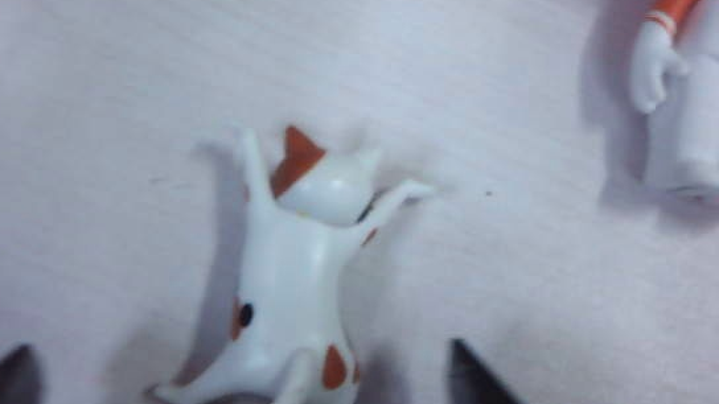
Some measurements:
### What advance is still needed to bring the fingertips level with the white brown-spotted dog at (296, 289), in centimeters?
1.3 cm

